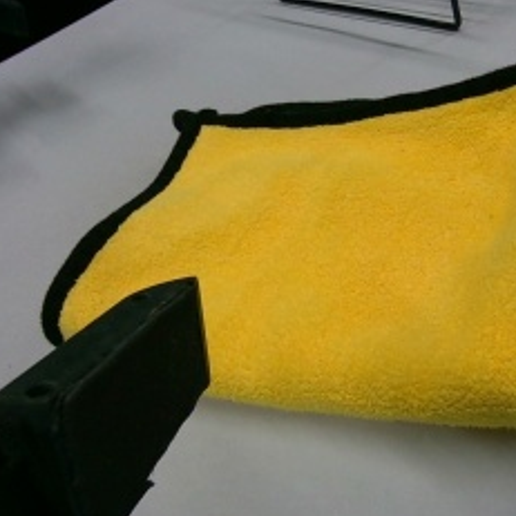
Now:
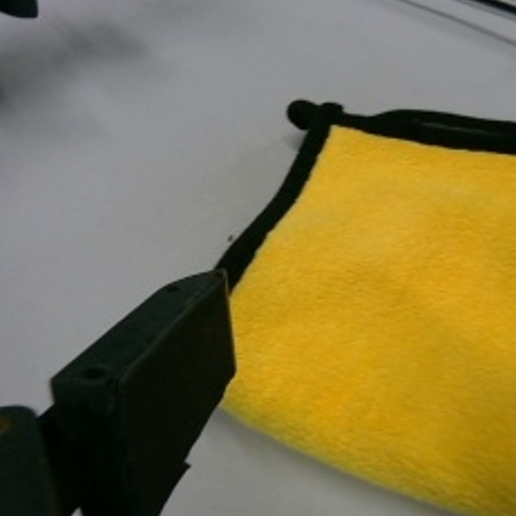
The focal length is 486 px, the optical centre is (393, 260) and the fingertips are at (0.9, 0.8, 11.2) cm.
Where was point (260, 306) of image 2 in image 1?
[118, 268]
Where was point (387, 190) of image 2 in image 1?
[239, 168]
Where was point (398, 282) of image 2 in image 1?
[236, 236]
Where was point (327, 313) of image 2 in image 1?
[175, 268]
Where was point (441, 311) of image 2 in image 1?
[267, 253]
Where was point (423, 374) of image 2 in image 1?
[244, 301]
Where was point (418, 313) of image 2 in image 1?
[249, 257]
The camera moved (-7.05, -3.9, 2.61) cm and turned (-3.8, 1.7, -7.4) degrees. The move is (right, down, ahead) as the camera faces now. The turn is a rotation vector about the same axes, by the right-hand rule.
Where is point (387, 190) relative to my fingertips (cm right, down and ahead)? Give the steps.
In image 1: (239, 168)
Lens distortion: small
With the camera's turn undone = (239, 168) rotated by (3.8, -1.7, 7.4) degrees = (236, 112)
Disparity in x = 236 − 387 = -151 px
Pixels from centre = 236 − 393 = -157 px
Depth = (focal length × move right − pixels from centre × move ahead) ÷ disparity = (486 × (-7.05) − (-157) × 2.61) ÷ (-151) = (-3426.3 − (-409.77)) ÷ (-151) = -3016.53 ÷ (-151) = 20.0 cm
Right of the camera = (x − centre x) × depth ÷ focal length = (387 − 393) × 20.0 ÷ 486 = -0.2 cm
Down from the camera = (y − centre y) × depth ÷ focal length = (190 − 260) × 20.0 ÷ 486 = -2.9 cm
From the fingertips = (right, down, depth) − fingertips = (-0.2, -2.9, 20.0) − (0.9, 0.8, 11.2) = (-1.1, -3.7, 8.8) cm
Between the fingers? no
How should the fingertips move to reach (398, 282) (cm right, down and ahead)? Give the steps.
In image 1: (236, 236)
Lens distortion: small
With the camera's turn undone = (236, 236) rotated by (3.8, -1.7, 7.4) degrees = (225, 182)
Disparity in x = 225 − 398 = -173 px
Pixels from centre = 225 − 393 = -168 px
Depth = (focal length × move right − pixels from centre × move ahead) ÷ disparity = (486 × (-7.05) − (-168) × 2.61) ÷ (-173) = (-3426.3 − (-438.48)) ÷ (-173) = -2987.82 ÷ (-173) = 17.3 cm
Right of the camera = (x − centre x) × depth ÷ focal length = (398 − 393) × 17.3 ÷ 486 = 0.2 cm
Down from the camera = (y − centre y) × depth ÷ focal length = (282 − 260) × 17.3 ÷ 486 = 0.8 cm
From the fingertips = (right, down, depth) − fingertips = (0.2, 0.8, 17.3) − (0.9, 0.8, 11.2) = (-0.7, 0.0, 6.1) cm
Between the fingers? no
